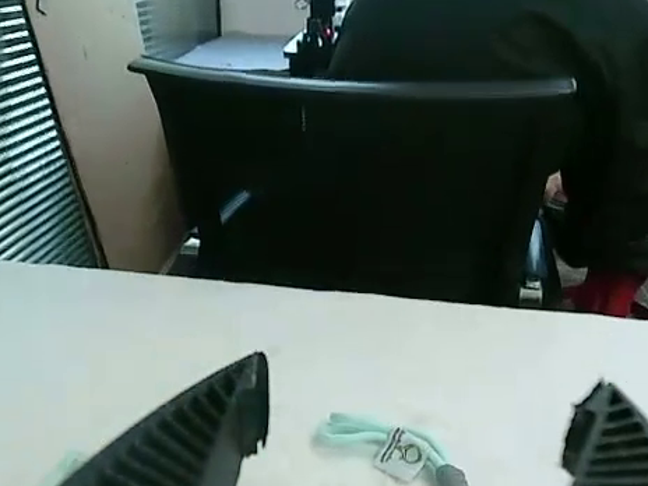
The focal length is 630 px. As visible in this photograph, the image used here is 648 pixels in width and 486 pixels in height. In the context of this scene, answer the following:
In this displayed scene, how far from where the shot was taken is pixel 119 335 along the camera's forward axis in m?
0.510

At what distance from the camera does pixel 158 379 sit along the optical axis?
0.464 metres

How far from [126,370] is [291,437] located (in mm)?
145

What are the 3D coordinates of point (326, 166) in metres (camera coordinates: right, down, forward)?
(0.002, -0.090, 0.754)

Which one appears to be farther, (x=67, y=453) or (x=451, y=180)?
(x=451, y=180)

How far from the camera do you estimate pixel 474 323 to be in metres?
0.536

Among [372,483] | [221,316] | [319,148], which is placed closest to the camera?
[372,483]

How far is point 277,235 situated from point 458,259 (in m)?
0.242

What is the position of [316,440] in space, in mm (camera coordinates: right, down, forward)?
(-5, 132, 414)

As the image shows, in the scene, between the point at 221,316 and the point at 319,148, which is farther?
the point at 319,148

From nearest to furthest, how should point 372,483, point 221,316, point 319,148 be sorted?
point 372,483
point 221,316
point 319,148

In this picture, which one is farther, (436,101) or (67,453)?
(436,101)

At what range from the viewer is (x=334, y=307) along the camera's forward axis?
550 mm

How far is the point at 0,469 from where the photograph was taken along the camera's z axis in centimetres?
38.5

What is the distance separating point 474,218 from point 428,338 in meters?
0.310

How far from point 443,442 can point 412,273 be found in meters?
0.445

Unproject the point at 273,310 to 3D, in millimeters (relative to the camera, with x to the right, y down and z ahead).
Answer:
(-45, 59, 546)

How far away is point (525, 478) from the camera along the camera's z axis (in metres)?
0.390

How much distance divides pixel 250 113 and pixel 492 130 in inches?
10.64

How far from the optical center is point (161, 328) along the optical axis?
20.49 inches

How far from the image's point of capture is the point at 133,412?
433 millimetres

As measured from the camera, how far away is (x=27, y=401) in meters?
0.442

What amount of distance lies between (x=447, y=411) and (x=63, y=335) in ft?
1.021
